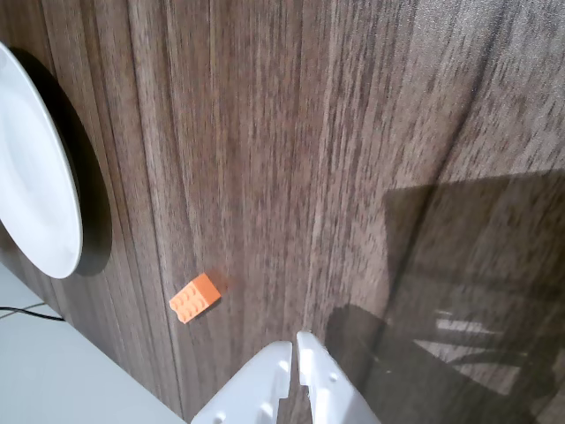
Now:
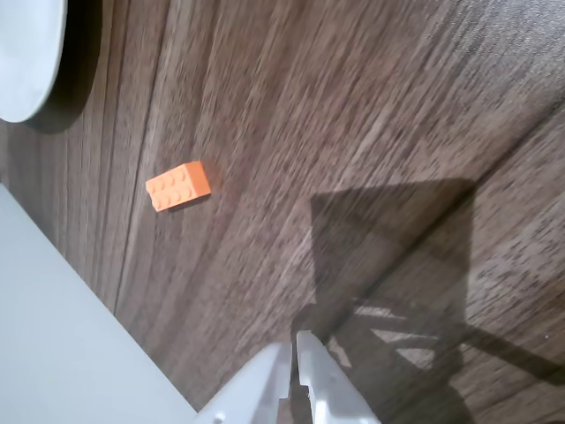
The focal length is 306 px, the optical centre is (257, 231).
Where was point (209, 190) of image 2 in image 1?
[219, 294]
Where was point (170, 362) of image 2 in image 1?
out of view
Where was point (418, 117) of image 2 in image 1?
[345, 204]
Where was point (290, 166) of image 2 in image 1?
[270, 262]
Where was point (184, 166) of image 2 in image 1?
[192, 283]
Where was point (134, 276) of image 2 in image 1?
[187, 381]
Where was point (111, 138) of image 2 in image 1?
[137, 269]
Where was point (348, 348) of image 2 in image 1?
[383, 414]
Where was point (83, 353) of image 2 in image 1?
out of view
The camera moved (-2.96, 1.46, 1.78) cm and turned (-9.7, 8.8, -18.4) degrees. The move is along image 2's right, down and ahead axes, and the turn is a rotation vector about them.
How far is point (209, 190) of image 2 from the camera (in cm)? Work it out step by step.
Same point in image 1: (219, 294)
Lens distortion: small
Without the rotation = (219, 294) rotated by (9.7, -8.8, 18.4) degrees = (161, 220)
Parallax in x = 161 - 209 = -48 px
Pixels from centre = 161 - 257 = -96 px
Depth = (focal length · move right - pixels from centre · move ahead) / parallax = (306 · (-2.96) - (-96) · 1.78) / (-48) = (-905.76 - (-170.88)) / (-48) = -734.88 / (-48) = 15.3 cm
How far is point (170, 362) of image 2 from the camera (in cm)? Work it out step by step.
Same point in image 1: out of view, so can't triangulate
Depth ≈ 22.8 cm
